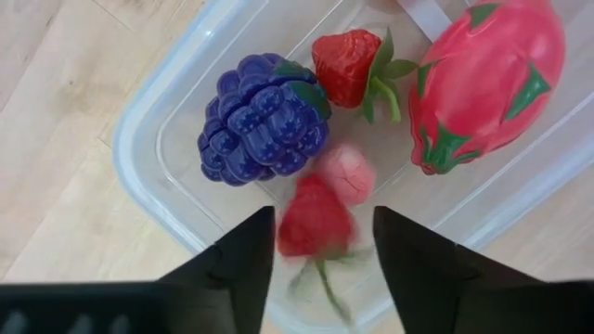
An arm moving in from the image's left side grabs the first object it reaches horizontally. Which is it, the purple berry at pixel [260, 118] or the tupperware at pixel [159, 139]? -> the tupperware
If the tupperware at pixel [159, 139] is ranked as less distant from the camera than the purple berry at pixel [260, 118], is that ranking wrong or correct? -> wrong
In a nearest-first ordering of the blurred red strawberry at pixel [316, 221] and the tupperware at pixel [159, 139] by distance from the camera, would placing the tupperware at pixel [159, 139] second be wrong or correct? -> correct
Which side of the tupperware at pixel [159, 139], right or left in the image, would need padding to protect it from a sideways knock against the purple berry at pixel [260, 118]? -> right
